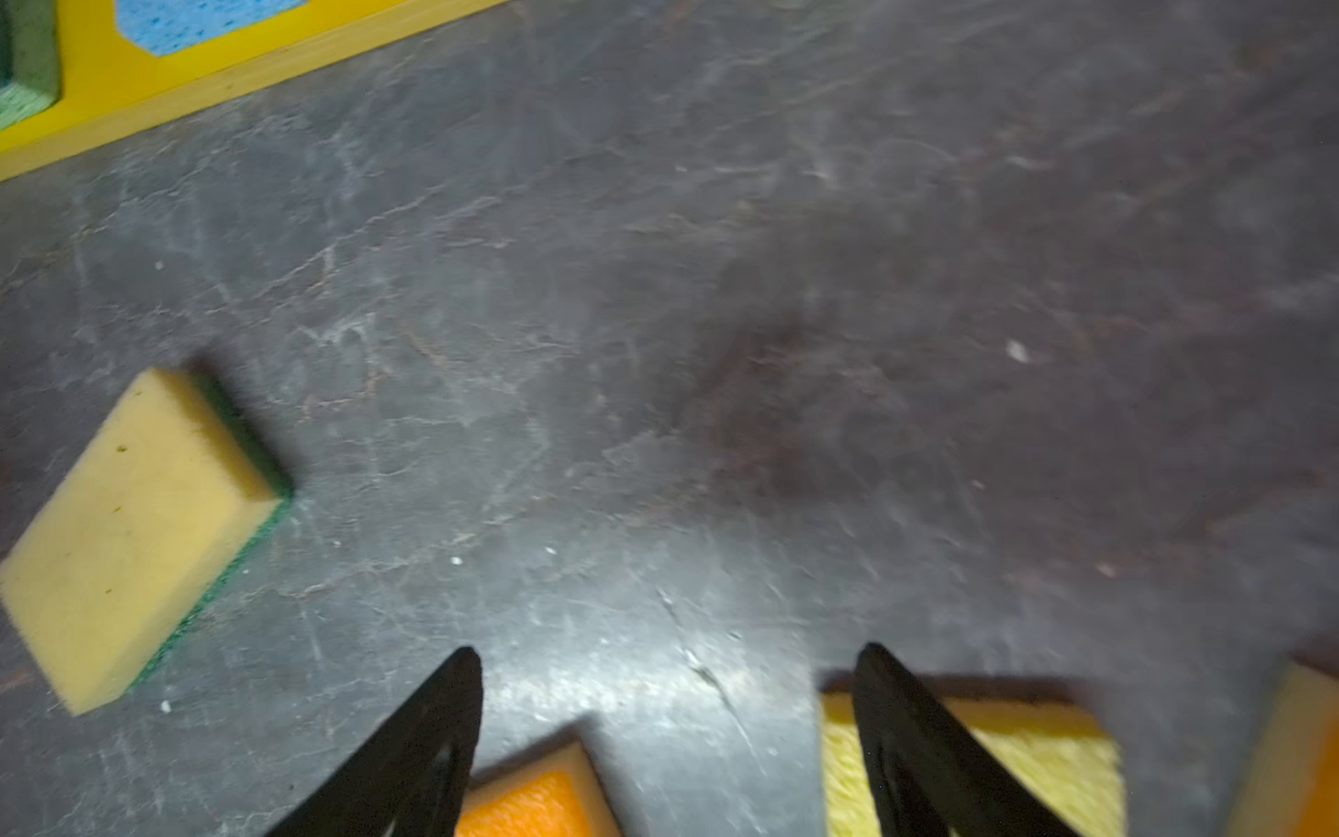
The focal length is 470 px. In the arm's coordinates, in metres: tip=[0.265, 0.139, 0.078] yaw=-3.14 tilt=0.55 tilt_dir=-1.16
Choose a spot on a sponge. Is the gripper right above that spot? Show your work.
Sponge: pixel (546, 800)
Spot straight below the gripper: (701, 572)
Offset right in the picture ≈ -0.046 m
Offset up in the picture ≈ -0.064 m
Picture right, in the arm's axes = (cos(yaw), sin(yaw)) = (cos(-3.14), sin(-3.14)) = (-1.000, -0.002)
Picture up, in the arm's axes = (-sin(yaw), cos(yaw)) = (0.002, -1.000)
Move = offset right · picture right + offset up · picture up = -0.046 · (-1.000, -0.002) + (-0.064) · (0.002, -1.000) = (0.046, 0.064) m
Goal = tip + move = (0.265, 0.139) + (0.046, 0.064) = (0.311, 0.203) m
Length of the move = √(0.046² + 0.064²) = 0.079 m
Lined up (within 0.02 m)? 0.079 ≥ 0.02, so no
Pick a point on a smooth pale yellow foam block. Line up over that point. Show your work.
Smooth pale yellow foam block: pixel (164, 498)
Spot straight below the gripper: (701, 572)
Offset right in the picture ≈ -0.203 m
Offset up in the picture ≈ 0.021 m
Picture right, in the arm's axes = (cos(yaw), sin(yaw)) = (cos(-3.14), sin(-3.14)) = (-1.000, -0.002)
Picture up, in the arm's axes = (-sin(yaw), cos(yaw)) = (0.002, -1.000)
Move = offset right · picture right + offset up · picture up = -0.203 · (-1.000, -0.002) + 0.021 · (0.002, -1.000) = (0.203, -0.021) m
Goal = tip + move = (0.265, 0.139) + (0.203, -0.021) = (0.468, 0.118) m
Length of the move = √(0.203² + (-0.021)²) = 0.204 m
Lined up already (within 0.02 m)? 0.204 ≥ 0.02, so no
